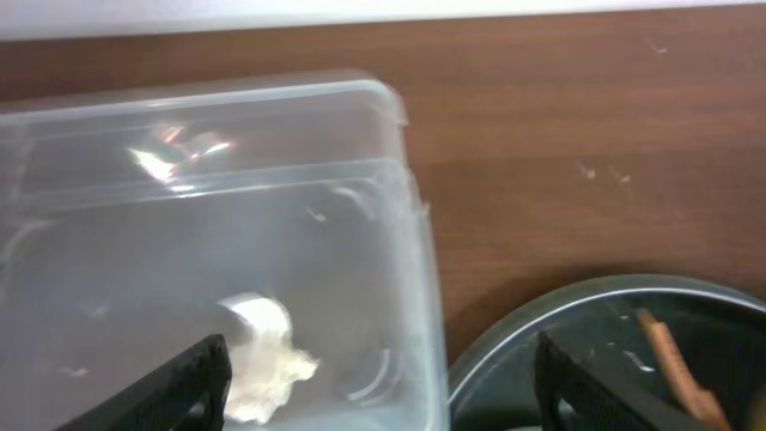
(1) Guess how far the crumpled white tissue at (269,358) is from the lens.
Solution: about 24.0cm
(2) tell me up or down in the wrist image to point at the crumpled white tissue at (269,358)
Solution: down
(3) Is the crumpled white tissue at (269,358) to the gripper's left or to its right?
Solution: left
